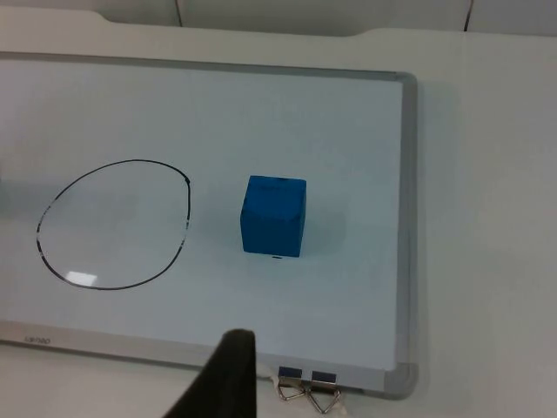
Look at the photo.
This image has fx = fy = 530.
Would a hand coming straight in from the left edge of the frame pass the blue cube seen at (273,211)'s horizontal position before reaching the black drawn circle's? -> No.
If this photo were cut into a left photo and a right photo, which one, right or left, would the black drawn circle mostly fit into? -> Left.
